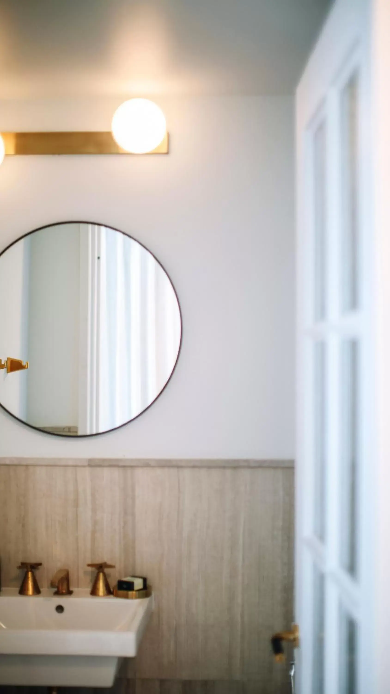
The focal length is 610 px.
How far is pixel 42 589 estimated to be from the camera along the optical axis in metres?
2.19

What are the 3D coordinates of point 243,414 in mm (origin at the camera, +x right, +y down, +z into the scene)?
(175, 243, 2211)

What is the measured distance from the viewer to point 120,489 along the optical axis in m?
2.21

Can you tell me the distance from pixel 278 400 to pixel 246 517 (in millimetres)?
428

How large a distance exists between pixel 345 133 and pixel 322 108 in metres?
0.18

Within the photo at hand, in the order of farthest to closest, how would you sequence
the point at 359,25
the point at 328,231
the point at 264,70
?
1. the point at 264,70
2. the point at 328,231
3. the point at 359,25

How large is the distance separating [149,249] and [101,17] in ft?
2.51

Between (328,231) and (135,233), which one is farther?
(135,233)

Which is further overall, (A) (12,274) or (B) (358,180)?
(A) (12,274)

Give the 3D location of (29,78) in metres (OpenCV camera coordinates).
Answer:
(-0.58, -0.94, 2.15)

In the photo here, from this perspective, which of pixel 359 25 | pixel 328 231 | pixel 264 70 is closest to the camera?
pixel 359 25

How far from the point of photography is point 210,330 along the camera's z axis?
2.23 metres

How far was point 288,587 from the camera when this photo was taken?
7.10 ft

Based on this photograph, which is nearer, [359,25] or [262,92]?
[359,25]

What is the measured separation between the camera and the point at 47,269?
7.39ft

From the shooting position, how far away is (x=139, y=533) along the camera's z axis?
2.20m

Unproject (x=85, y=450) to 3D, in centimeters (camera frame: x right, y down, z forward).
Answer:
(-40, 38, 223)

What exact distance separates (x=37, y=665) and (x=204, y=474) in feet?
2.60

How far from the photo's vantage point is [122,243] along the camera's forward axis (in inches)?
88.3

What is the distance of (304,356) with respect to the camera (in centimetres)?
137

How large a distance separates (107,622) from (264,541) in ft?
1.96

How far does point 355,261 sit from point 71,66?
1457 mm

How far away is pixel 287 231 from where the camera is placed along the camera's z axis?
88.2 inches
